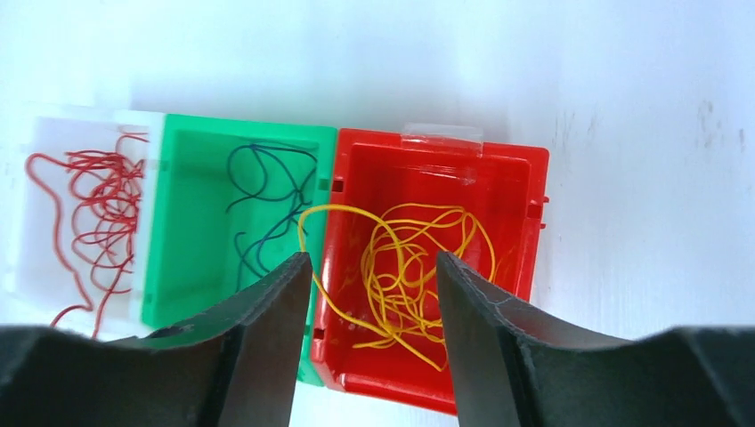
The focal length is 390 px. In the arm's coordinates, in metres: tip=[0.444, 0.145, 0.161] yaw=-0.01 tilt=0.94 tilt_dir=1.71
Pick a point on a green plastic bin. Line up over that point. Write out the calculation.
Green plastic bin: at (195, 277)
Where the gripper would land: (412, 244)
Gap right in the image ≈ -0.161 m
Gap up in the image ≈ -0.027 m
Image right, in the arm's axes = (cos(yaw), sin(yaw)) = (cos(-0.01), sin(-0.01)) = (1.000, -0.010)
Image up, in the arm's axes = (-sin(yaw), cos(yaw)) = (0.010, 1.000)
Move = gap right × image right + gap up × image up = -0.161 × (1.000, -0.010) + (-0.027) × (0.010, 1.000) = (-0.161, -0.025) m
Target = tip + move = (0.444, 0.145) + (-0.161, -0.025) = (0.283, 0.120) m
Length of the move = √((-0.161)² + (-0.025)²) = 0.163 m
Lined up before moving (within 0.02 m)? 0.163 ≥ 0.02, so no
